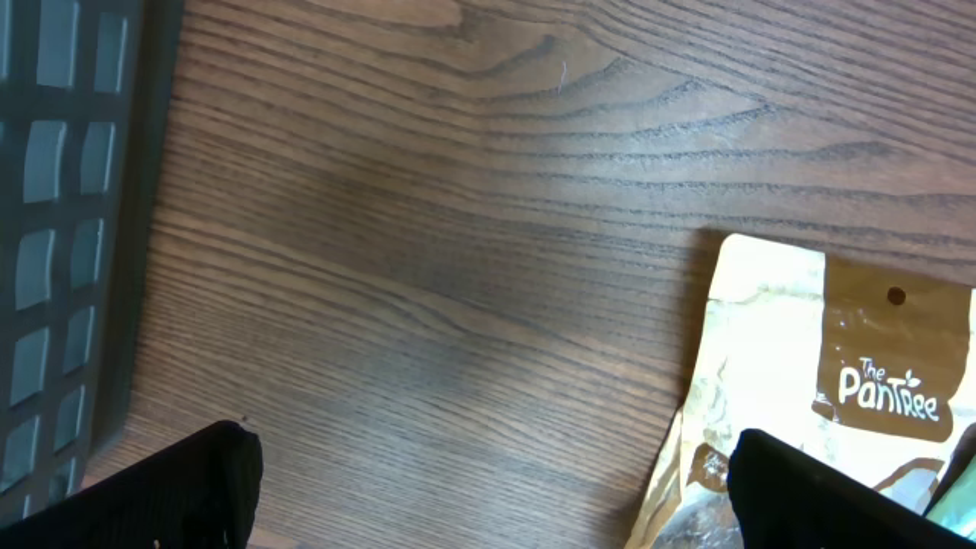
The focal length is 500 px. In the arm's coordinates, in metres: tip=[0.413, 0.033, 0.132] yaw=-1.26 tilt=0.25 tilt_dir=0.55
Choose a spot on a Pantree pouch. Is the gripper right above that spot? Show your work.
Pantree pouch: at (831, 366)
Spot straight below the gripper: (506, 285)
Gap right in the image ≈ 0.128 m
Gap up in the image ≈ -0.020 m
Image right, in the arm's axes = (cos(yaw), sin(yaw)) = (cos(-1.26), sin(-1.26)) = (0.306, -0.952)
Image up, in the arm's axes = (-sin(yaw), cos(yaw)) = (0.952, 0.306)
Move = gap right × image right + gap up × image up = 0.128 × (0.306, -0.952) + (-0.020) × (0.952, 0.306) = (0.020, -0.128) m
Goal = tip + move = (0.413, 0.033) + (0.020, -0.128) = (0.433, -0.095) m
Length of the move = √(0.020² + (-0.128)²) = 0.130 m
Lined up (within 0.02 m)? 0.130 ≥ 0.02, so no
